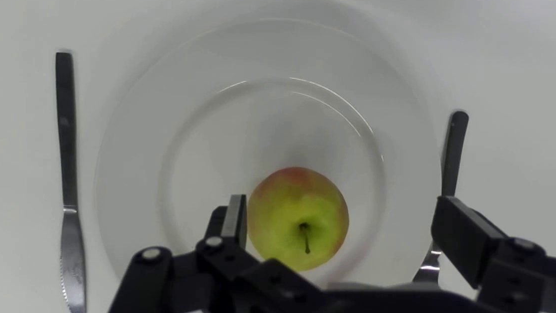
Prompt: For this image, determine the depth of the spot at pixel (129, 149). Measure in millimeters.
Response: 253 mm

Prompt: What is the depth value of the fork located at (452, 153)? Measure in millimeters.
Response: 298 mm

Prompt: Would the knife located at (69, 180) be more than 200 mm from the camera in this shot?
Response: yes

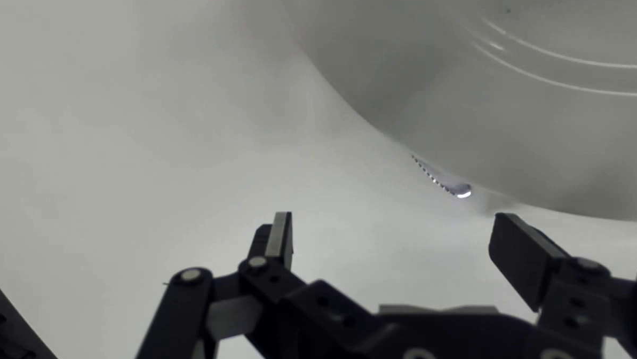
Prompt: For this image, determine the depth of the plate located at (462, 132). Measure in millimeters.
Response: 150 mm

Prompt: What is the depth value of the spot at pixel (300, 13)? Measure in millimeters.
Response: 148 mm

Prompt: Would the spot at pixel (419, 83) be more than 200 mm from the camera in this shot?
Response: no

